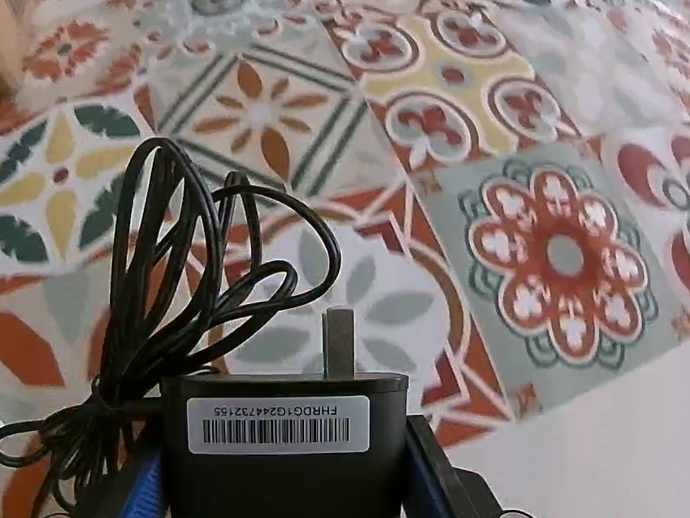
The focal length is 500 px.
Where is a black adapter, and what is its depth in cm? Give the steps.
Pixel: (278, 470)
Endpoints: (164, 440), (404, 434)
Apparent span = sqrt((404 - 164)^2 + (440 - 434)^2) = 240 px
True span ≈ 5.0 cm
Depth = focal length * true span / apparent span = 500 * 5.0 / 240 = 10.4 cm
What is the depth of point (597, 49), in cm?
21.4
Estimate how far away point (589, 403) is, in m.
0.145
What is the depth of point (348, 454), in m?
0.099
